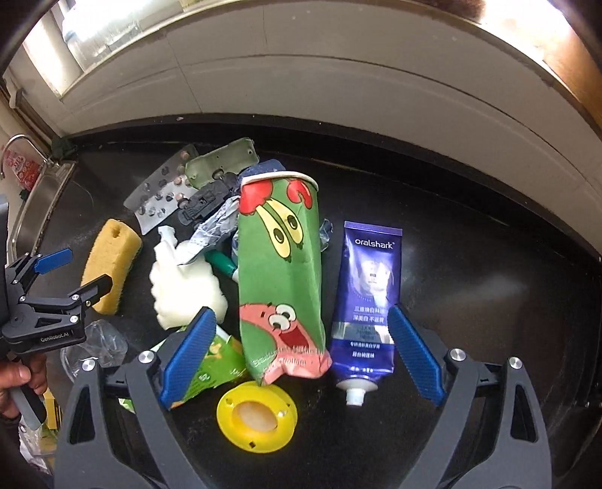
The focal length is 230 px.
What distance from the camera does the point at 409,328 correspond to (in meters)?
0.087

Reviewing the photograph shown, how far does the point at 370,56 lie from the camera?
0.122 metres

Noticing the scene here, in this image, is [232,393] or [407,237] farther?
[407,237]

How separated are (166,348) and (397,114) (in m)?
0.225

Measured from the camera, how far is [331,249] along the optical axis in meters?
0.201

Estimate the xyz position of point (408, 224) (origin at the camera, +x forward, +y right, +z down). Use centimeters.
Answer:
(20.2, 10.1, -2.2)

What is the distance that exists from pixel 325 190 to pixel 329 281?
0.292 feet

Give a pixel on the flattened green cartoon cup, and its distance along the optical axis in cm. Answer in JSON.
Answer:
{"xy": [282, 286], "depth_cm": 13.5}

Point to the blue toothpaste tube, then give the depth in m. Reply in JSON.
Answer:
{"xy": [367, 301], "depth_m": 0.170}

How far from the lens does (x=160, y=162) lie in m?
0.268

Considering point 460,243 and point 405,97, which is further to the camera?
point 460,243

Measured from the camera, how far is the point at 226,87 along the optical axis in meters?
0.189

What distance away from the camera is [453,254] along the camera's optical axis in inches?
7.36

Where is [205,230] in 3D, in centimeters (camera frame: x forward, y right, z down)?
(17.7, -7.9, -1.4)

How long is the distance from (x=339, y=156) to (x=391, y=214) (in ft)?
0.257

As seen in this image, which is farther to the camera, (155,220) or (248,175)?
(155,220)

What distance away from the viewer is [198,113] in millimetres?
236

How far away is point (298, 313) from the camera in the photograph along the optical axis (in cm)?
13.4
